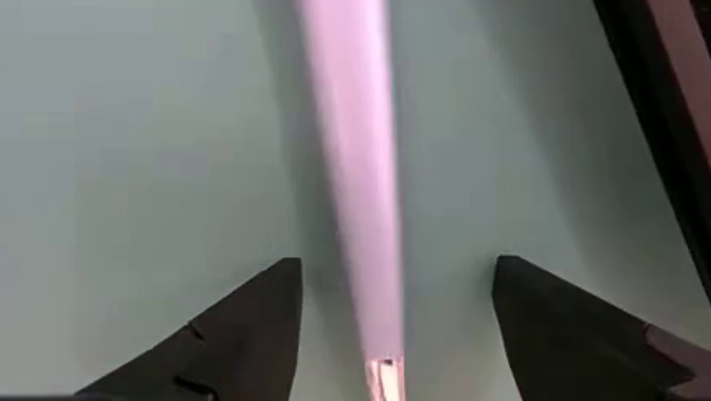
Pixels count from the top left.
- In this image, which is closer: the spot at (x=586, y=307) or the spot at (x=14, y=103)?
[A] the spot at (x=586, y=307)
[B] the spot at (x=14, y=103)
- A
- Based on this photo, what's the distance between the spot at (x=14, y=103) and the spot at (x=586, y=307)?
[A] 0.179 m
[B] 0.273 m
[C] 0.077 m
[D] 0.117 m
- D
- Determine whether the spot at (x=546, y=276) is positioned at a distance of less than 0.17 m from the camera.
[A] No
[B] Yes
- B
